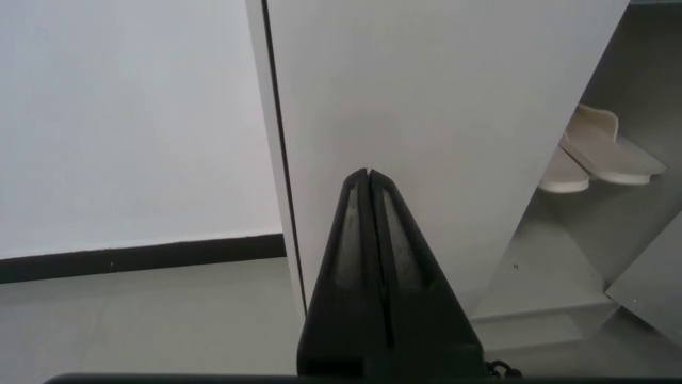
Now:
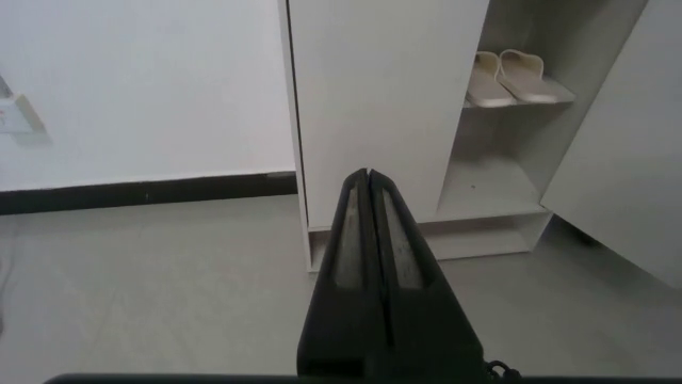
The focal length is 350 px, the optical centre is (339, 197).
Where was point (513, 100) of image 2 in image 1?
[588, 180]
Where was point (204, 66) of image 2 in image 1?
[170, 119]
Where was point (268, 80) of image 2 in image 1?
[254, 133]
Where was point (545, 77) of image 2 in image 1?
[619, 138]
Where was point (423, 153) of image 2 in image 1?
[464, 258]
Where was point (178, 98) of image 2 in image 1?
[141, 156]
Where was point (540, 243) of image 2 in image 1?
[598, 333]
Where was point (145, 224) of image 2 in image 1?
[108, 301]
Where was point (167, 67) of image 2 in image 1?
[124, 121]
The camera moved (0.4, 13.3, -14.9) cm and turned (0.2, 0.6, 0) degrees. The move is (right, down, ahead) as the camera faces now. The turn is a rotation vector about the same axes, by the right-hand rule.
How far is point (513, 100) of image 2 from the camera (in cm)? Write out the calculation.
In image 1: (588, 180)
Lens distortion: small
With the camera's turn undone = (588, 180) rotated by (-0.2, -0.6, 0) degrees = (582, 181)
Parallax in y = 181 - 100 = 81 px
Pixels from centre = 181 - 197 = -16 px
Depth = (focal length * move down - pixels from centre * move ahead) / parallax = (350 * 13.3 - (-16) * (-14.9)) / 81 = (4655 - 238.4) / 81 = 4416.6 / 81 = 54.5 cm
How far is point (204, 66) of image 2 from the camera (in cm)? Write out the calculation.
In image 1: (170, 119)
Lens distortion: small
With the camera's turn undone = (170, 119) rotated by (-0.2, -0.6, 0) degrees = (166, 120)
Parallax in y = 120 - 66 = 54 px
Pixels from centre = 120 - 197 = -77 px
Depth = (focal length * move down - pixels from centre * move ahead) / parallax = (350 * 13.3 - (-77) * (-14.9)) / 54 = (4655 - 1147.3) / 54 = 3507.7 / 54 = 65.0 cm
